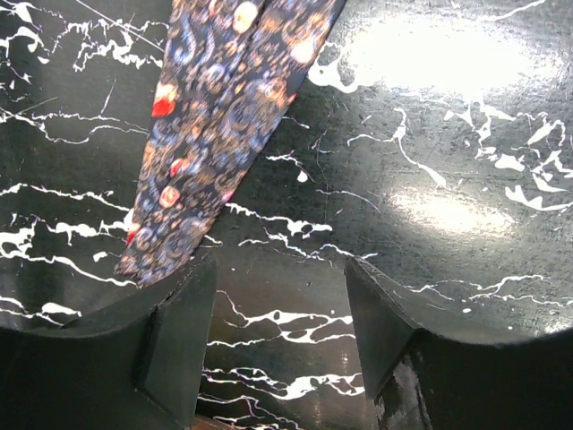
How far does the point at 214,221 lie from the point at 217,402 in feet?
0.496

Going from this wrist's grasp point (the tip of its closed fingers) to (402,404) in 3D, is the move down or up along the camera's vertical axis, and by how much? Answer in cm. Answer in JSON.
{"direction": "down", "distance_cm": 2.5}

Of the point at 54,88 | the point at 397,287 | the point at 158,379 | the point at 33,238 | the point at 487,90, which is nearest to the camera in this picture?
the point at 158,379

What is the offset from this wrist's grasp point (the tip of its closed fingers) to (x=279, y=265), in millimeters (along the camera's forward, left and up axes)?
(73, 3, -11)

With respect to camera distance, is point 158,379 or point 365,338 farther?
point 365,338

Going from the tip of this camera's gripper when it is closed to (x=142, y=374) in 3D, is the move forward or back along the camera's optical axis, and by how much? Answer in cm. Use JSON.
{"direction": "back", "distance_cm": 7.7}

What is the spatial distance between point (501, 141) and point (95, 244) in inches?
10.02

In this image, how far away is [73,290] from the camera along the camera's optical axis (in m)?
0.250

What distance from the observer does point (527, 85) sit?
6.75 inches

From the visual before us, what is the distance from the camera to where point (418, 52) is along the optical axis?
17.2 centimetres

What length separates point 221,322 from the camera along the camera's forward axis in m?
0.243

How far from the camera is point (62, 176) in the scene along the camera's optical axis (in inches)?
8.64

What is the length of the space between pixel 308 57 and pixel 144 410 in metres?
0.166

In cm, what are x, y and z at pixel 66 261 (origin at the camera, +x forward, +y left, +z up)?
(24.1, 15.4, -3.0)

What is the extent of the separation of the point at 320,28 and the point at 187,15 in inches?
2.63

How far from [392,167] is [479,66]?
64mm

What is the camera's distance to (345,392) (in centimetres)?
25.2

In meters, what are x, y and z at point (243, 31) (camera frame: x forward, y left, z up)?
(0.171, 0.022, 0.092)

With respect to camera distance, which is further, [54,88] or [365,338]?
[54,88]

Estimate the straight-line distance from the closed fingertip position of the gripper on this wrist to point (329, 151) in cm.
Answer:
7.6

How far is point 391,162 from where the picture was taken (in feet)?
0.630

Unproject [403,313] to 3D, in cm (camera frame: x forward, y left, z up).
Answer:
(8.6, -2.9, -2.4)

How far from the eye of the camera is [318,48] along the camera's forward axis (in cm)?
17.7

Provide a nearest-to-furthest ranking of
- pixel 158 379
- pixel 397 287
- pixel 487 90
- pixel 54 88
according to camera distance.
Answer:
pixel 158 379 < pixel 397 287 < pixel 487 90 < pixel 54 88

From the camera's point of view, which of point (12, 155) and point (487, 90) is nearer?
point (487, 90)

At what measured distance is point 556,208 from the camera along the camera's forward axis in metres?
0.190

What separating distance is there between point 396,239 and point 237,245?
0.319ft
